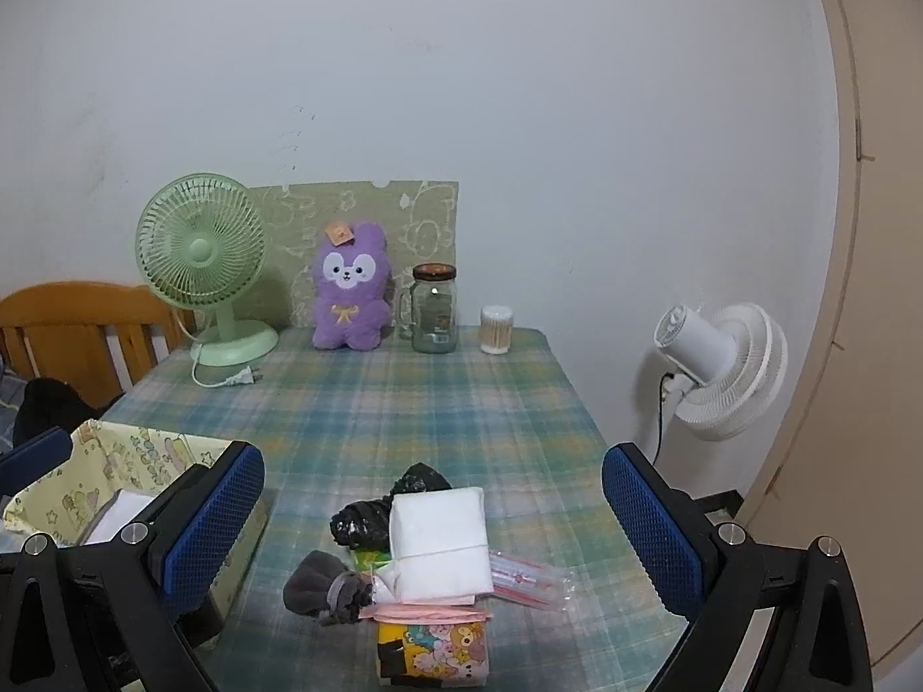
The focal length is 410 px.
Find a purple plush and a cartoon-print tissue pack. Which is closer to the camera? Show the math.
Purple plush: pixel (348, 298), depth ≈ 66.5 cm
Cartoon-print tissue pack: pixel (432, 652), depth ≈ 20.8 cm
Comparison: 20.8 < 66.5
Closer to the camera: cartoon-print tissue pack
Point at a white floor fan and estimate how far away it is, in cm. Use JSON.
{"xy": [723, 371], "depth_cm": 61.3}
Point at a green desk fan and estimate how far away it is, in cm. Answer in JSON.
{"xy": [205, 271], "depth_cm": 53.2}
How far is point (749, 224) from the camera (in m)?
0.719
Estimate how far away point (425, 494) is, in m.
0.293
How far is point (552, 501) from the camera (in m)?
0.370
